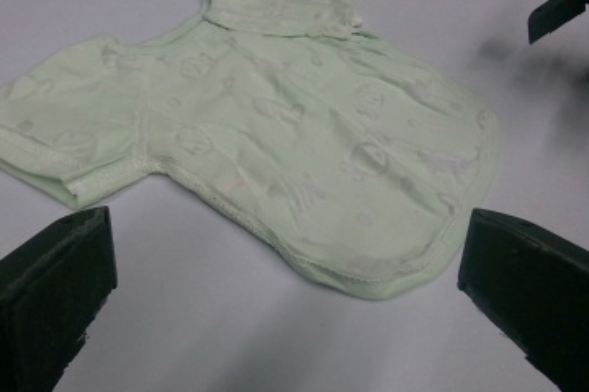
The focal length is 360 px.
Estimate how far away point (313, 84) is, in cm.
23.9
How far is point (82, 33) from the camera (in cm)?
25.1
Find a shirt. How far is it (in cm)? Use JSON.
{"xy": [277, 139], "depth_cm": 20.3}
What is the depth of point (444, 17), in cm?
33.8
